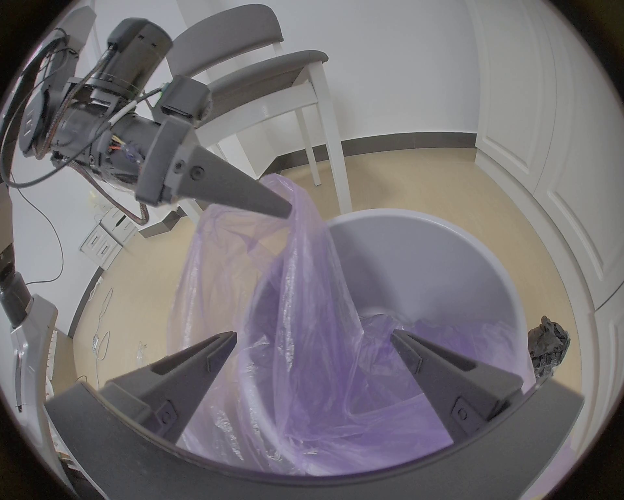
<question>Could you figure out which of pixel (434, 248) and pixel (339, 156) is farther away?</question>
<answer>Pixel (339, 156).</answer>
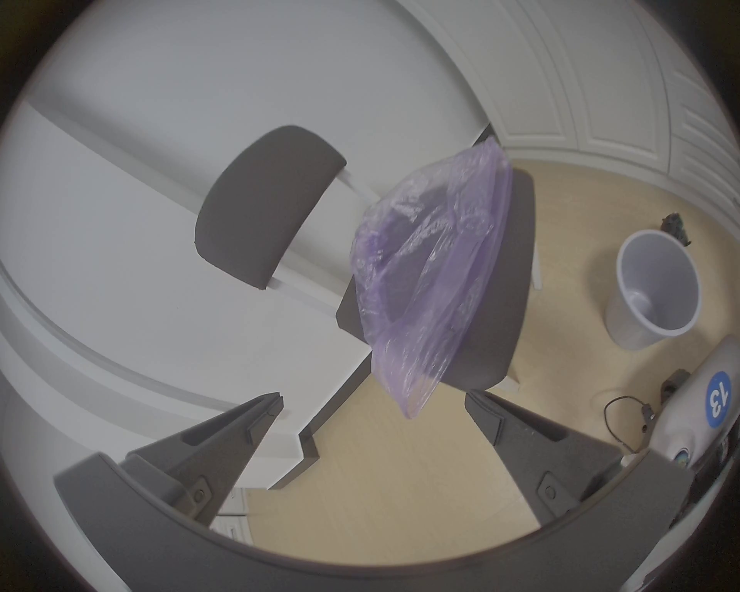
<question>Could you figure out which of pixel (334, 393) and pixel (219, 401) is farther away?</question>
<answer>Pixel (334, 393).</answer>
